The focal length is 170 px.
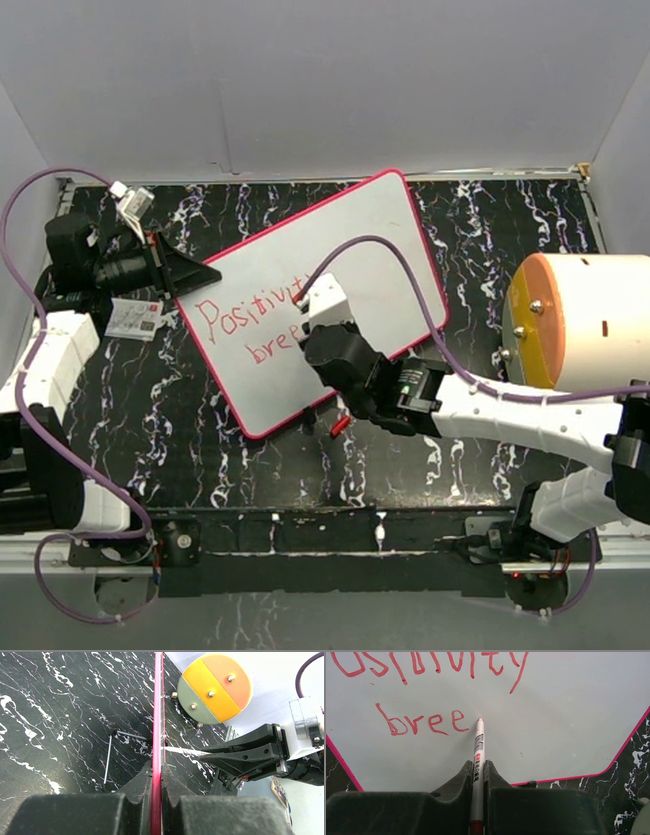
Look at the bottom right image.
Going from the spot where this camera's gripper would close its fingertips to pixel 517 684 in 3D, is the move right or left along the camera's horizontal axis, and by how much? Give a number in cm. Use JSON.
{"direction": "right", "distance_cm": 4.0}

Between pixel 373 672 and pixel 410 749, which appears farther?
pixel 410 749

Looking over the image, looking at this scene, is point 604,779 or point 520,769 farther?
point 604,779

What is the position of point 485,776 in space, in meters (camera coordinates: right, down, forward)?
(-0.002, 0.020, 0.106)

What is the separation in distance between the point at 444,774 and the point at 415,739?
7.0 centimetres

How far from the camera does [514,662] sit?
16.7 centimetres

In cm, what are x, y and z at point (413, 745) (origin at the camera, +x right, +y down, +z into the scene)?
(-9.4, 0.0, 20.5)

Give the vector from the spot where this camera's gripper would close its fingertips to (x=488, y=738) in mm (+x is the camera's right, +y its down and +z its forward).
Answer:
(8, -27, 70)

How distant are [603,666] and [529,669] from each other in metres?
0.089

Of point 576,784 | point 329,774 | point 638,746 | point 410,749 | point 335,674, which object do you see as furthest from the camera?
point 638,746

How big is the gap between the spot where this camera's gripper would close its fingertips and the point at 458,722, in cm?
7.1

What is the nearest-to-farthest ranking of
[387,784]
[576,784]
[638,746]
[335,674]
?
[335,674] → [387,784] → [576,784] → [638,746]

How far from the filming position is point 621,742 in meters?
0.268

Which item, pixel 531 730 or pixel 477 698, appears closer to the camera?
pixel 477 698

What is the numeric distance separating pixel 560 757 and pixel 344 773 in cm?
35.9

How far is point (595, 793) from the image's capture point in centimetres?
33.7

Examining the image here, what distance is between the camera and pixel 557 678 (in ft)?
0.607

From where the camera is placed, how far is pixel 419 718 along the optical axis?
0.611 ft

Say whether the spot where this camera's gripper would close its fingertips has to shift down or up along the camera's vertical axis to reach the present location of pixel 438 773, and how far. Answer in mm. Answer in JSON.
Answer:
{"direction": "down", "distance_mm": 23}

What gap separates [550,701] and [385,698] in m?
0.184

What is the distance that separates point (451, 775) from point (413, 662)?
0.509 feet

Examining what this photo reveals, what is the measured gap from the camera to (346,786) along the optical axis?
272mm

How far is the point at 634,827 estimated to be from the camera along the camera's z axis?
1.010 ft

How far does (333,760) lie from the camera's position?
278mm

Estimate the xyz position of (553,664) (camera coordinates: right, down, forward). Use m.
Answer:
(0.070, -0.086, 0.176)

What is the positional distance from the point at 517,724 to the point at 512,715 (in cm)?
1.5

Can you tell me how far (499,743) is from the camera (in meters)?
0.227
